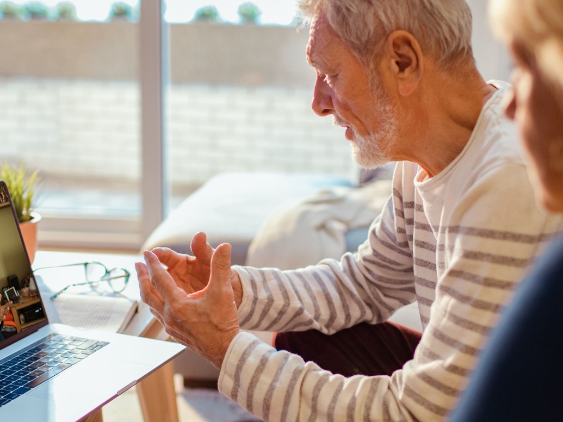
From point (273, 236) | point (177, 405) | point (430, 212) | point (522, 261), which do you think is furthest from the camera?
point (273, 236)

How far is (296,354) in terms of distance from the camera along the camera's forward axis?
1283mm

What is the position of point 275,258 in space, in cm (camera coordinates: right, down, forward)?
(-2, 13, 218)

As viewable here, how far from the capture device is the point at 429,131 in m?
1.22

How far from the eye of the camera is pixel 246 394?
1062 mm

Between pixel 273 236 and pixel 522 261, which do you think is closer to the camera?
pixel 522 261

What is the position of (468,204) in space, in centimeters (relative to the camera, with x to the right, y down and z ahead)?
(24, -1, 106)

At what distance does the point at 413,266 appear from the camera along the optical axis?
1.38 m

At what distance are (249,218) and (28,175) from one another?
1798mm

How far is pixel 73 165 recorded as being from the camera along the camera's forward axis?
402 cm

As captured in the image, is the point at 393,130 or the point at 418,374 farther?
the point at 393,130

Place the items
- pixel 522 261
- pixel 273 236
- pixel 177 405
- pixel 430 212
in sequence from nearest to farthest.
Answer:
pixel 522 261
pixel 430 212
pixel 177 405
pixel 273 236

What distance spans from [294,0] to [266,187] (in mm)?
1715

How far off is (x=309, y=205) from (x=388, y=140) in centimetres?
109

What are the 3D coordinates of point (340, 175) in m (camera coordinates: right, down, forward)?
(0.28, -0.17, 3.89)

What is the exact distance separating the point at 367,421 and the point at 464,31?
0.57 meters

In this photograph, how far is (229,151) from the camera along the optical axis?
3973 mm

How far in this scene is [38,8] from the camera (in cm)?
384

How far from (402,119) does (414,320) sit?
1.00 metres

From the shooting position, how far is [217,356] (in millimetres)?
1100

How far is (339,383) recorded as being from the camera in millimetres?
1058

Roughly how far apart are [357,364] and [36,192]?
2.91 m

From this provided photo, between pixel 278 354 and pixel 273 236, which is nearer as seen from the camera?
pixel 278 354
